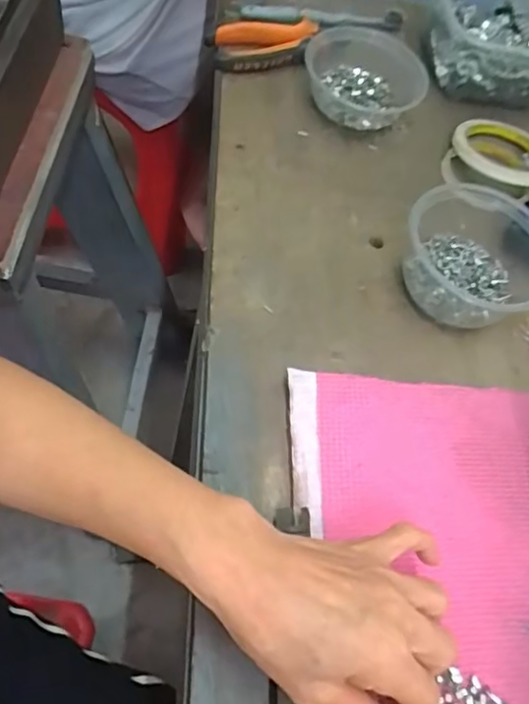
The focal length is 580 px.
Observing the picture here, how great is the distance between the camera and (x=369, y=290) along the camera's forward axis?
469 mm

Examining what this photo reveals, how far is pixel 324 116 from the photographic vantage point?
54.5 cm

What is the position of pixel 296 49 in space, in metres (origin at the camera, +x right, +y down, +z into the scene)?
(0.031, -0.294, 0.560)

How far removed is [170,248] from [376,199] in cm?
80.6

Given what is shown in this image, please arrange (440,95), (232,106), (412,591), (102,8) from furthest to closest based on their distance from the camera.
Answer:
(102,8)
(440,95)
(232,106)
(412,591)

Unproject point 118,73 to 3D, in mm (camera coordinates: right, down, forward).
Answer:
(-214, -408, 831)

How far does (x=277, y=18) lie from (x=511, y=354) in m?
0.41

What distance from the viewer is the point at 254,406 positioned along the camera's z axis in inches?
15.82

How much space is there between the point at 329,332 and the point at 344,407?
0.224ft

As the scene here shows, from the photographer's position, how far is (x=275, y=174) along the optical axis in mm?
508

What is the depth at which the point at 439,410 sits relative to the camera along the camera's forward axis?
0.42 metres

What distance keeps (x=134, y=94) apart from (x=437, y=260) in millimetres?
616

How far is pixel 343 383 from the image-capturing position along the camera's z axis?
0.41 metres

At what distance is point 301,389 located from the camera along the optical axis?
40.1 centimetres

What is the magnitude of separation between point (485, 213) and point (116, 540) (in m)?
0.41

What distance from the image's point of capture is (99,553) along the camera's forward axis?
968 millimetres

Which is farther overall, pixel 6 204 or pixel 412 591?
pixel 6 204

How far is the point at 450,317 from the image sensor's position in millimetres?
459

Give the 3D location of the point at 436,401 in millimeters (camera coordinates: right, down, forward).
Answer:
(122, 35, 419)

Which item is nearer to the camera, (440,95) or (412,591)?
(412,591)

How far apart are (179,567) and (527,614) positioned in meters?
0.23

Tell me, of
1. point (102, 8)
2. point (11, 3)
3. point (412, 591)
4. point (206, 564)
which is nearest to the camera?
point (206, 564)

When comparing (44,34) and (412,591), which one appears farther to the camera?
(44,34)
